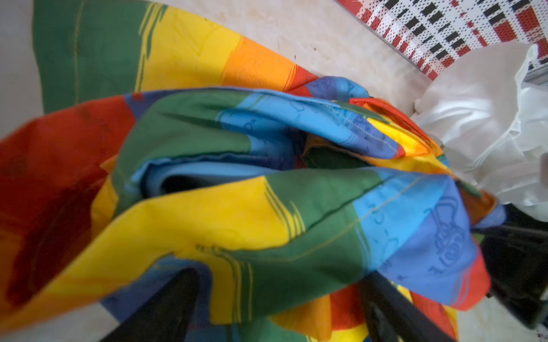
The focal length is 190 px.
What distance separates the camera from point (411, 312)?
0.063m

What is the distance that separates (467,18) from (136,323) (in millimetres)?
688

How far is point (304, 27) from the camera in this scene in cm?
27.8

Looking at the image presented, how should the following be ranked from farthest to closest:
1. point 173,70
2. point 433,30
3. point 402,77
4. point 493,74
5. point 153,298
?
point 433,30 → point 402,77 → point 493,74 → point 173,70 → point 153,298

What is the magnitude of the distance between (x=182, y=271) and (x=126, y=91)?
111mm

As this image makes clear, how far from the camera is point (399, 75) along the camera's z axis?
1.341 ft

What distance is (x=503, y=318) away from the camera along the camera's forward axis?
14.92 inches

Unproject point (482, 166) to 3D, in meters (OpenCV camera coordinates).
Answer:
(0.307, -0.005, 0.286)

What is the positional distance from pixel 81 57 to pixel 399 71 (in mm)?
502

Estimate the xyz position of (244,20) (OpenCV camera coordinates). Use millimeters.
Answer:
(-38, -163, 223)

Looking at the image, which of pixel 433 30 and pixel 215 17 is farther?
pixel 433 30

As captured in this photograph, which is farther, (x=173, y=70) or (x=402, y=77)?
(x=402, y=77)

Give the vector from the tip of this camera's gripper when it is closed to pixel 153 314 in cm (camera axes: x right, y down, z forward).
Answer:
(-4.2, -0.5, -2.9)

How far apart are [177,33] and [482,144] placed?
1.312 feet

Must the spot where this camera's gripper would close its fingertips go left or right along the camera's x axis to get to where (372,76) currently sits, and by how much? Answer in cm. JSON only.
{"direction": "right", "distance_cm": 17.2}

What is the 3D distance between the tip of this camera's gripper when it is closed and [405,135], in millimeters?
148

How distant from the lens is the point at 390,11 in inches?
16.52

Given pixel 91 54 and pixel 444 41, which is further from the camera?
pixel 444 41

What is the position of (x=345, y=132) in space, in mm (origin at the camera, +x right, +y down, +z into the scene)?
(44, -22, 123)

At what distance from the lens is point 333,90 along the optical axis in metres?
0.194

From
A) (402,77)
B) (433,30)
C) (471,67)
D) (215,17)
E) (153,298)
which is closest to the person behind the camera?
(153,298)

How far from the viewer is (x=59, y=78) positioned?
107mm

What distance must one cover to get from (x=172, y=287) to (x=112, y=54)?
132 mm

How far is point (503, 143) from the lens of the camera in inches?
10.74

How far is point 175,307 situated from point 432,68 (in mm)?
732

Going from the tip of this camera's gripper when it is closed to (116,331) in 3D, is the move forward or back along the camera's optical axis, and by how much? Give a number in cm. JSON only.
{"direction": "back", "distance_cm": 3.5}

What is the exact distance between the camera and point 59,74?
0.107 meters
